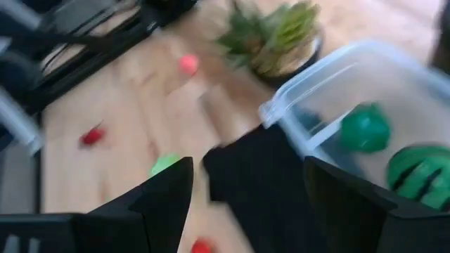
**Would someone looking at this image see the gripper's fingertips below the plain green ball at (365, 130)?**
Yes.

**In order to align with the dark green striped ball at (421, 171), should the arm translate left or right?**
Right.

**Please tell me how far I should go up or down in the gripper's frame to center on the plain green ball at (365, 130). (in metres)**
0.027 m down.

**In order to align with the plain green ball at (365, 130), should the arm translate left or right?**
Right.

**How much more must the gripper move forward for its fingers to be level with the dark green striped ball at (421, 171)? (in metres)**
0.059 m.

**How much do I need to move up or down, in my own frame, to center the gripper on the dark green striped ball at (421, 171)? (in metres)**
0.040 m down.

